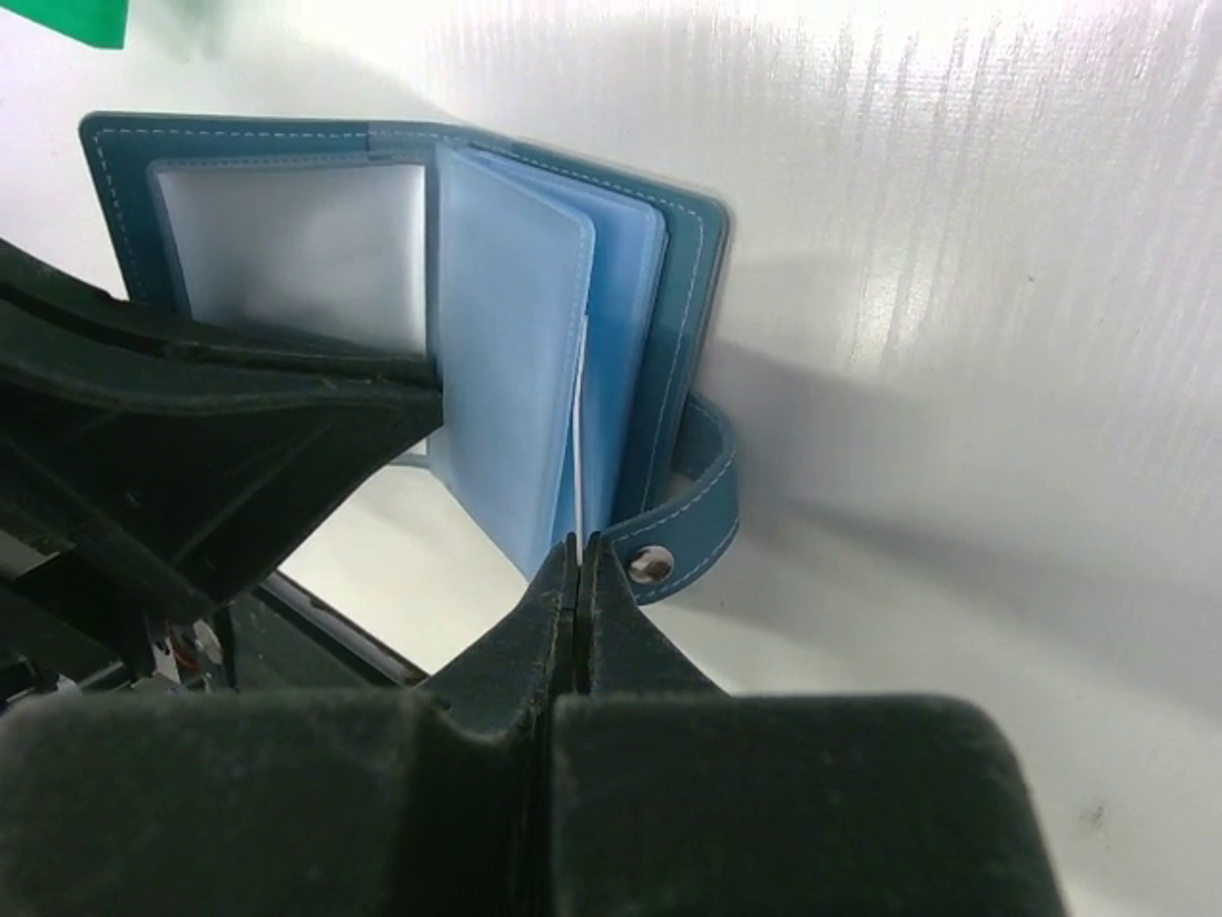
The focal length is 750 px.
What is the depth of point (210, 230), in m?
0.177
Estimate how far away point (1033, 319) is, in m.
0.123
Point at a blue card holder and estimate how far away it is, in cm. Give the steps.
Location: (554, 277)
Edges: (113, 237), (723, 416)
Size in the image = √((723 - 113)² + (416 - 237)²) = 636 px
Physical size ≈ 14.5 cm
Depth = focal length × physical size / size in the image = 750 × 14.5 / 636 = 17.1 cm
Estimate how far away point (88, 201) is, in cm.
34.1
